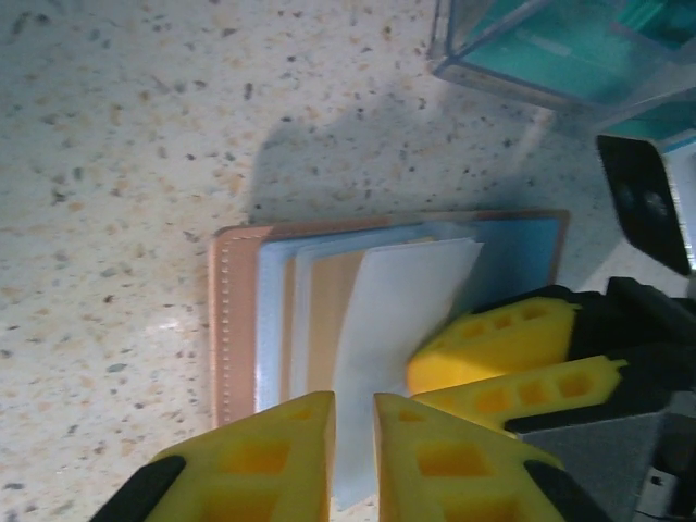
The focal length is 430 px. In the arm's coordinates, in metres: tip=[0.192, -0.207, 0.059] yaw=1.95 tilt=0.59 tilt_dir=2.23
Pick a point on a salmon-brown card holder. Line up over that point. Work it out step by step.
Salmon-brown card holder: pixel (234, 327)
Going straight down, the gripper lands at: (268, 326)
Offset right in the picture ≈ -0.011 m
Offset up in the picture ≈ 0.003 m
Picture right, in the arm's axes = (cos(yaw), sin(yaw)) = (cos(1.95), sin(1.95)) = (-0.370, 0.929)
Picture up, in the arm's axes = (-sin(yaw), cos(yaw)) = (-0.929, -0.370)
Move = offset right × picture right + offset up × picture up = -0.011 × (-0.370, 0.929) + 0.003 × (-0.929, -0.370) = (0.001, -0.011) m
New position = tip + move = (0.192, -0.207) + (0.001, -0.011) = (0.193, -0.218) m
Length of the move = √(0.001² + (-0.011)²) = 0.011 m
Already lined up (within 0.02 m)? 0.011 < 0.02, so yes
